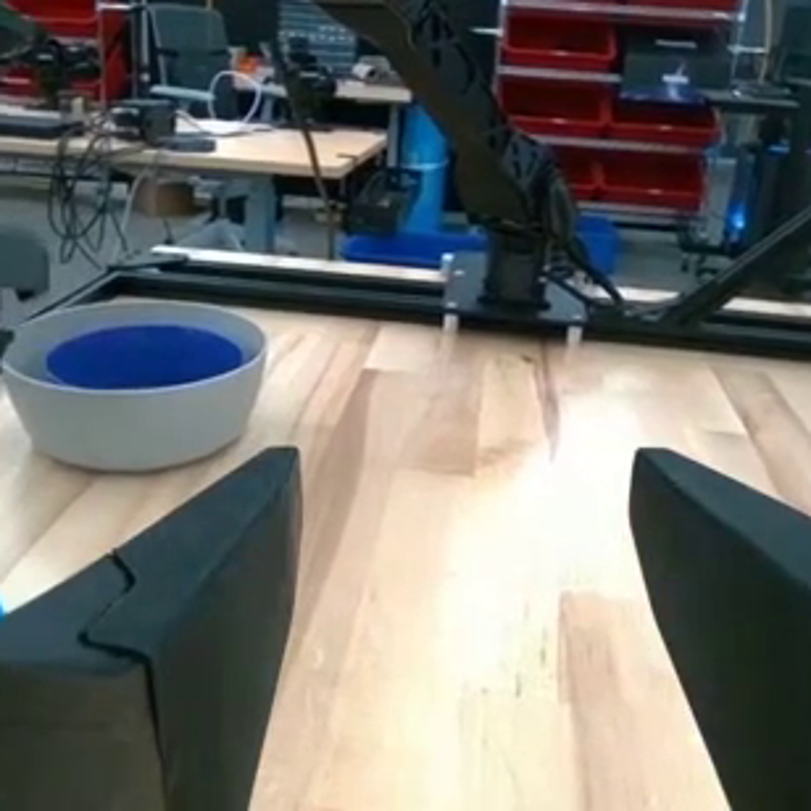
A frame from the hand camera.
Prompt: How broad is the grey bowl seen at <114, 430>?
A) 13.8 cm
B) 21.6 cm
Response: A)

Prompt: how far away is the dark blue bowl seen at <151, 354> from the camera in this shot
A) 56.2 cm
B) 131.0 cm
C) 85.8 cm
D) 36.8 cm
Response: A)

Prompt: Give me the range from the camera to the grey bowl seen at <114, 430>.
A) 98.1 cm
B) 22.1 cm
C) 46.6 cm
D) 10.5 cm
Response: C)

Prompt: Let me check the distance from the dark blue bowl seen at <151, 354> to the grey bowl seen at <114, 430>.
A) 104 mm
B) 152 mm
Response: A)

